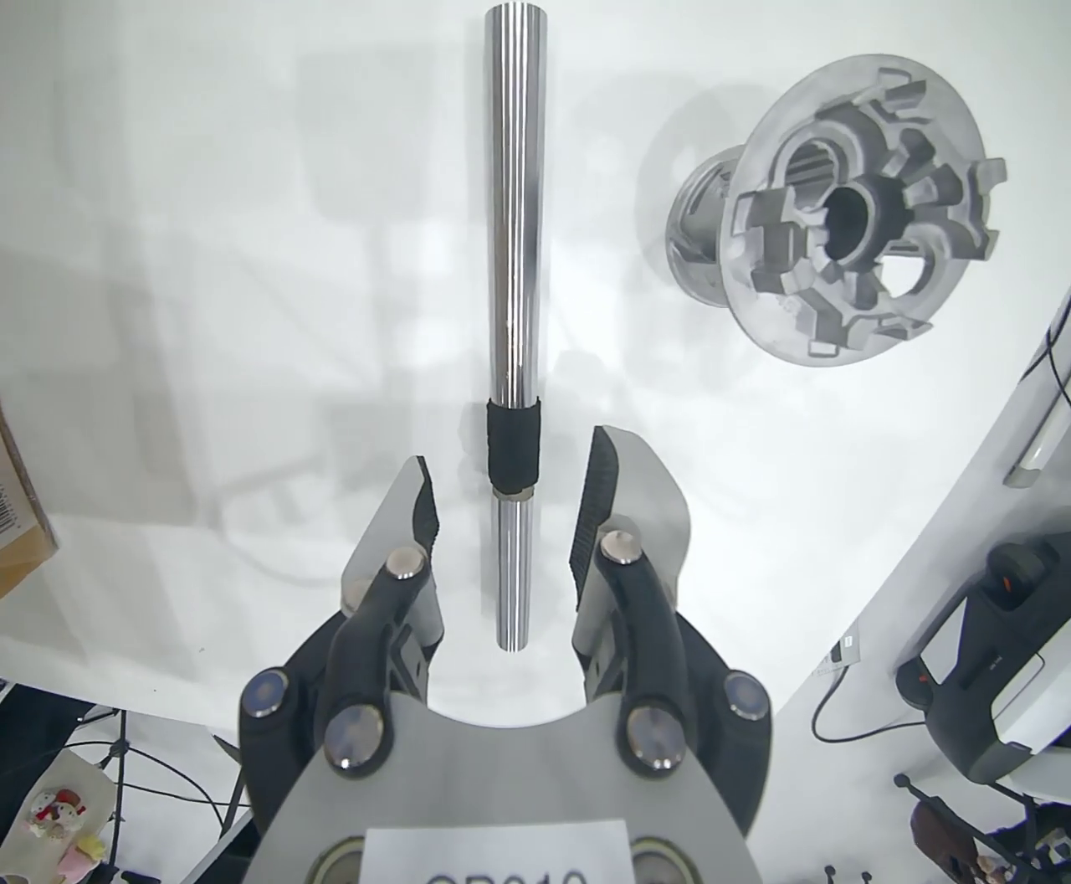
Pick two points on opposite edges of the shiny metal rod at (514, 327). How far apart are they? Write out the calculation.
True size ≈ 1.5 cm
Edges: (490, 327), (538, 327)
Size in the image = 538 - 490 = 48 px
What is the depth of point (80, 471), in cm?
15.8
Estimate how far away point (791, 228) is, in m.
0.068
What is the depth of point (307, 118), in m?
0.108
